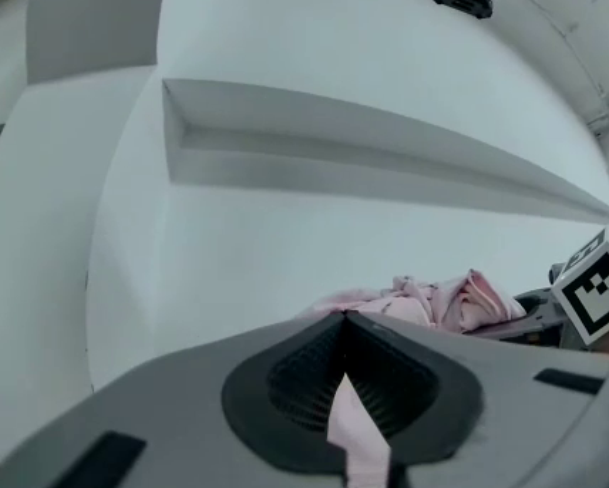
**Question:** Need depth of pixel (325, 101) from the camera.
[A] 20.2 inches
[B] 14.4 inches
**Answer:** B

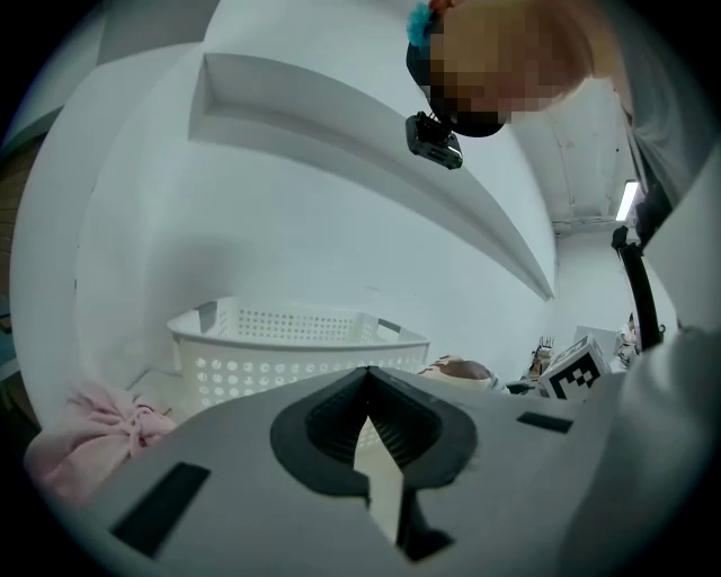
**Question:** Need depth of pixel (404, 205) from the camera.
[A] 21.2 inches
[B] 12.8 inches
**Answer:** A

